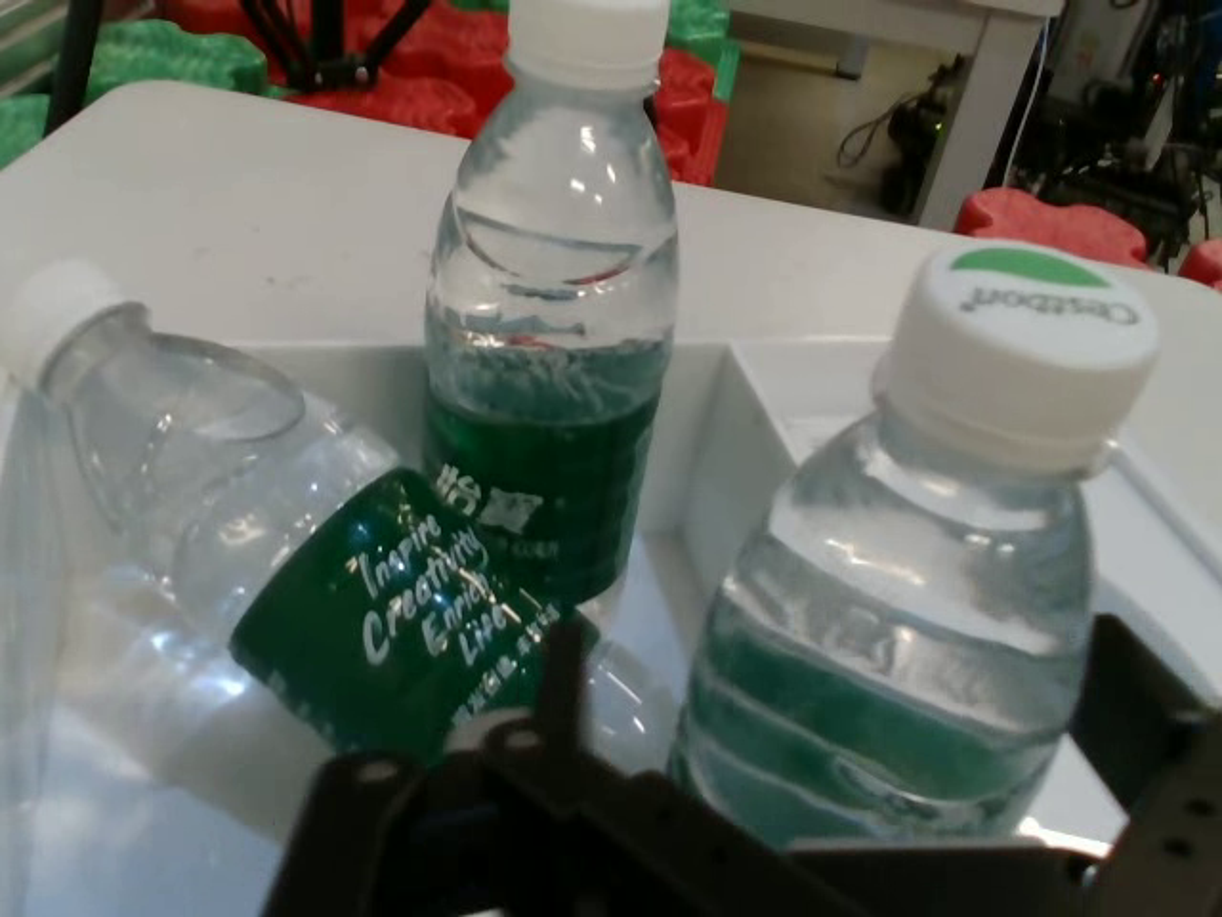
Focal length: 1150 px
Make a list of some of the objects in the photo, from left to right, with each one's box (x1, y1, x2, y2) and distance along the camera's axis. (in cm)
1. green plastic object: [0, 94, 50, 168]; 67.9 cm
2. white plastic tray: [0, 340, 1222, 917]; 29.0 cm
3. green plastic object: [86, 19, 267, 105]; 78.8 cm
4. red plastic object: [286, 75, 481, 138]; 77.2 cm
5. red plastic object: [384, 0, 514, 117]; 85.5 cm
6. red plastic object: [655, 48, 716, 149]; 84.6 cm
7. red plastic object: [657, 124, 691, 178]; 78.3 cm
8. red plastic object: [672, 99, 729, 185]; 83.5 cm
9. green plastic object: [712, 40, 741, 103]; 99.3 cm
10. red plastic object: [955, 187, 1149, 269]; 73.9 cm

